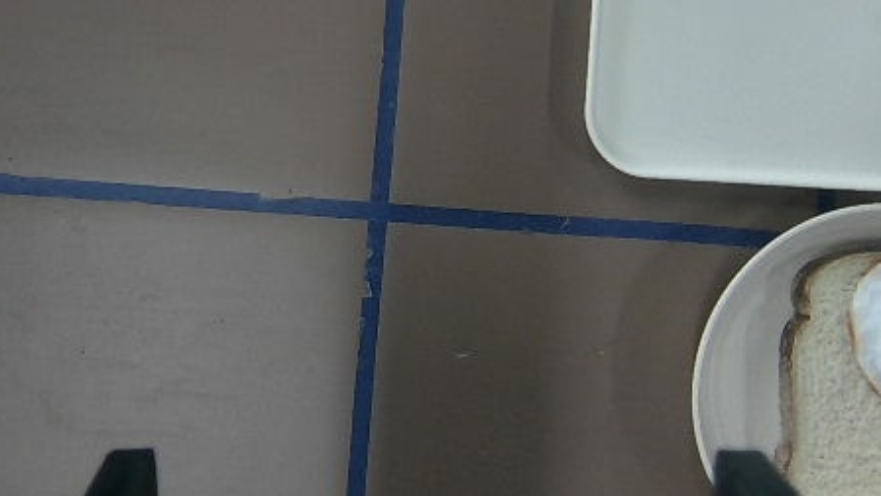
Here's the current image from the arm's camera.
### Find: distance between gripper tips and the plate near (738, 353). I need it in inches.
15.0

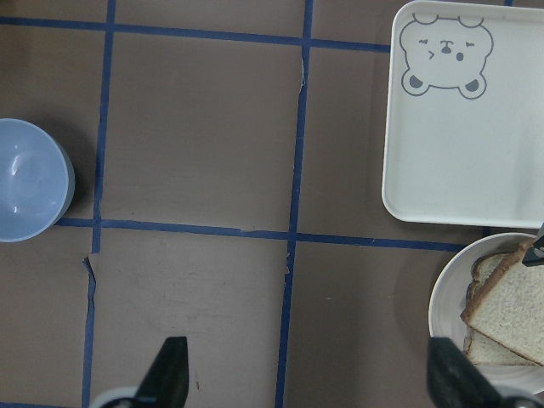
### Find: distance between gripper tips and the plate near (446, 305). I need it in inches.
15.3

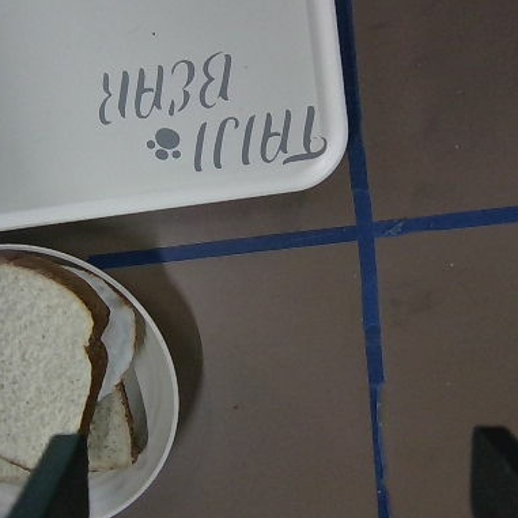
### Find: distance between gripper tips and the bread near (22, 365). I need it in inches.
10.4

